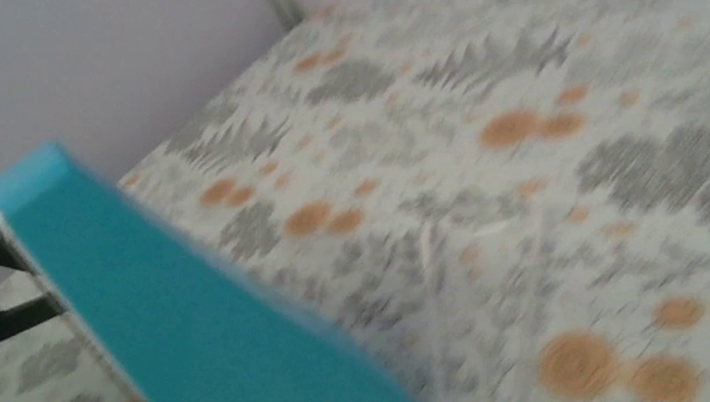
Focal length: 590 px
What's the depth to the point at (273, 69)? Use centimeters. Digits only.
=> 78.2
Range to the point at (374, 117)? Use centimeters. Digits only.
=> 55.7
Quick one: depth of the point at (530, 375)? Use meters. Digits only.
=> 0.281
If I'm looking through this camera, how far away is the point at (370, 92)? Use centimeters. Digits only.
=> 60.3
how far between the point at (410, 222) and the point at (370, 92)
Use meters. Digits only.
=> 0.225
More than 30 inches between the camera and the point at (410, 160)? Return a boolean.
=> False
